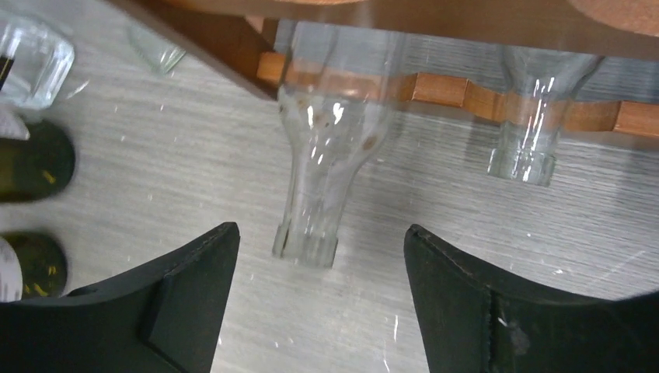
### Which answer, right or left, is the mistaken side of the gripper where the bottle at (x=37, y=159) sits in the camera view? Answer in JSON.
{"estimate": "right"}

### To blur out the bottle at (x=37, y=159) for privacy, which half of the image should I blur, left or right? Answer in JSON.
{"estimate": "left"}

